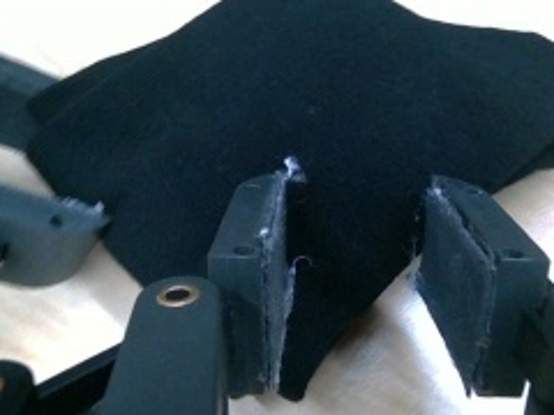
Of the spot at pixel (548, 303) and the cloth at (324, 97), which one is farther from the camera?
The cloth at (324, 97).
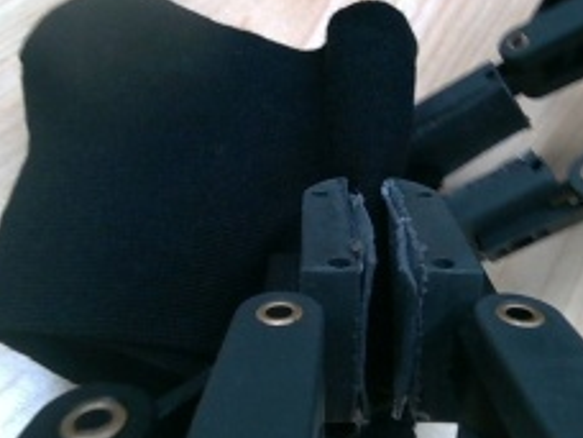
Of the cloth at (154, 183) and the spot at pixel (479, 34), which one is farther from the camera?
The spot at pixel (479, 34).
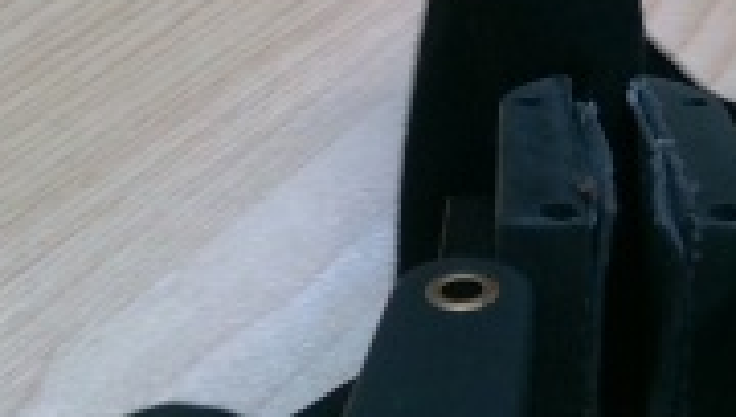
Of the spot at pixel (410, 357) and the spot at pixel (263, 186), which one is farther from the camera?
The spot at pixel (263, 186).
